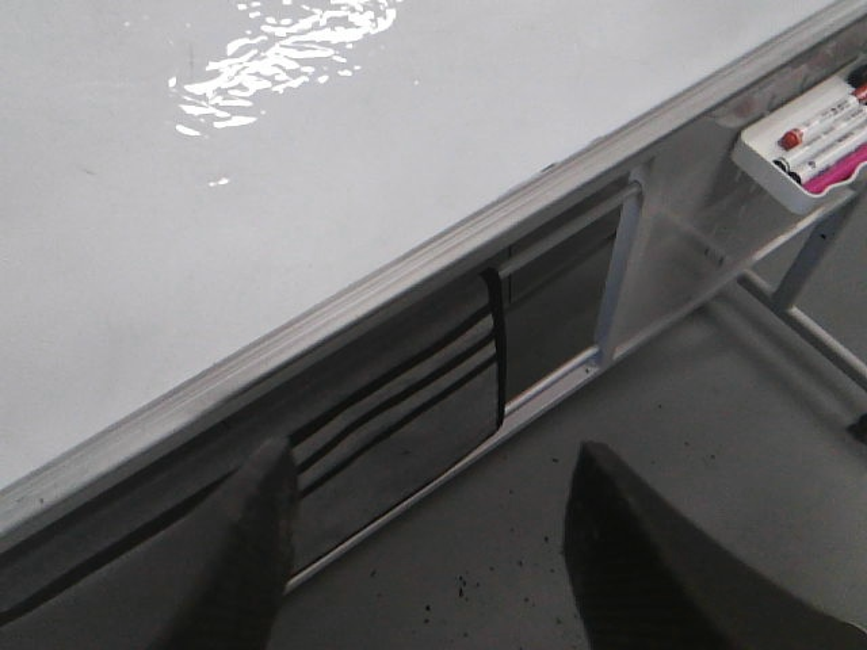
- fingertip distance (the whiteboard seen at x=272, y=178): 9.1 in
